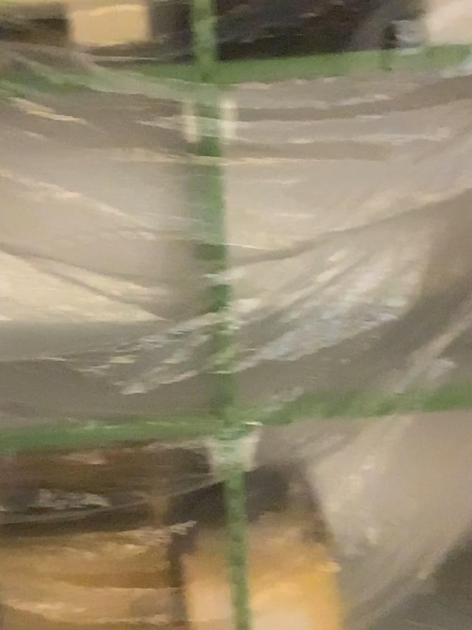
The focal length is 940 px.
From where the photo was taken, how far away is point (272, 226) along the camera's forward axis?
5.31 ft

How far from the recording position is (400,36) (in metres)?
1.67

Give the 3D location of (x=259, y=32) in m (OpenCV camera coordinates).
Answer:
(0.04, -0.50, 1.67)

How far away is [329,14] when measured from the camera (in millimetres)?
1641

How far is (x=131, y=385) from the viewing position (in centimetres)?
172

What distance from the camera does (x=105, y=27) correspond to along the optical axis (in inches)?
63.4

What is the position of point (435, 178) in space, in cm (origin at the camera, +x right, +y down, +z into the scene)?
(35, -24, 164)

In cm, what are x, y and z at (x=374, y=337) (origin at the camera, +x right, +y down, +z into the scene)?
(26, 4, 180)

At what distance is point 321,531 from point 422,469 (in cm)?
23

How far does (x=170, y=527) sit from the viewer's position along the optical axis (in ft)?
5.96

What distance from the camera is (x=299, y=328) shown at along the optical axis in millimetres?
1778

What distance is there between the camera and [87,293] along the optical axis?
1.69 meters

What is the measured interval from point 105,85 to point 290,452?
2.52ft

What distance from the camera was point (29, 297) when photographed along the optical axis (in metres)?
1.68
